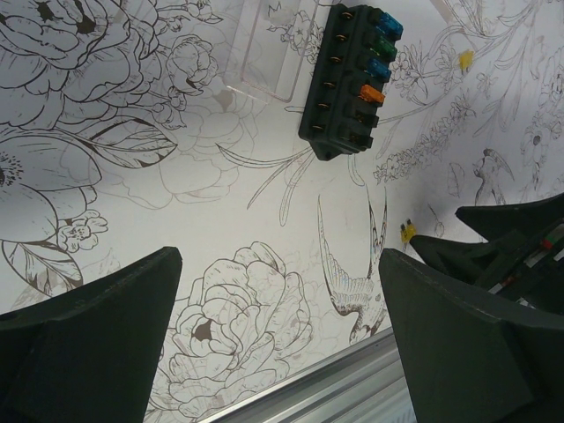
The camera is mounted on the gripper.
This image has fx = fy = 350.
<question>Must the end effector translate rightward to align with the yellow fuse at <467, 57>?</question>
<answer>yes</answer>
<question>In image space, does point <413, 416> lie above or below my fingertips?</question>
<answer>Point <413, 416> appears below the fingertips in the picture.</answer>
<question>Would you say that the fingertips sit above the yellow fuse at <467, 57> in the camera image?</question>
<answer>No.</answer>
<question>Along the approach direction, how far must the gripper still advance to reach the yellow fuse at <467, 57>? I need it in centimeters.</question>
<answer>Looks like 25.9 cm.</answer>
